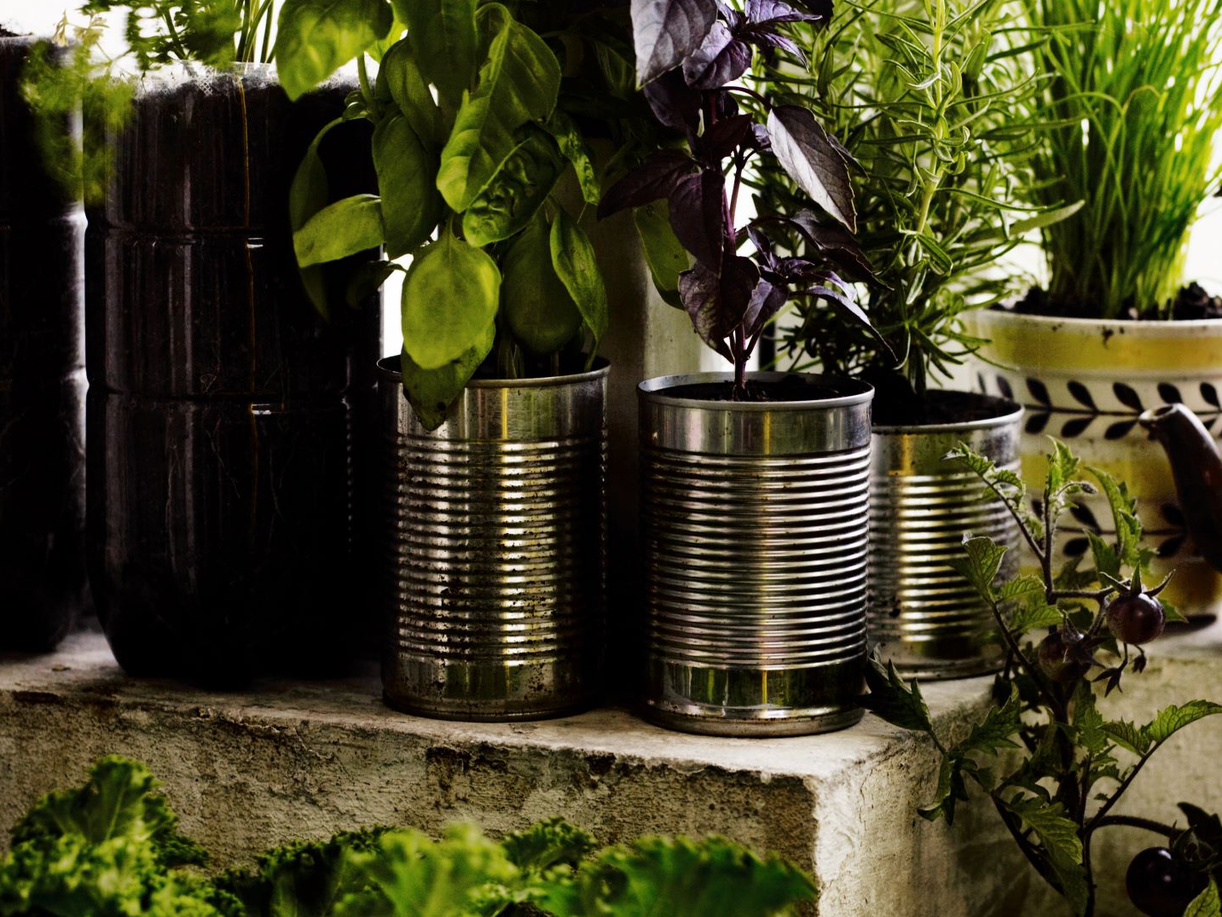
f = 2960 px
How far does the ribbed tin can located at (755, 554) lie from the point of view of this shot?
37.3 inches.
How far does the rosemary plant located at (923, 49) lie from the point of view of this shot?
40.2 inches.
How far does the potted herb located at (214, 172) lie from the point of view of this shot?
38.8 inches.
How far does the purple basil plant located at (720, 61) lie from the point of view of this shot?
36.5 inches.
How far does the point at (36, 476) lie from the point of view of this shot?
40.6 inches.
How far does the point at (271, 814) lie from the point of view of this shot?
38.5 inches.
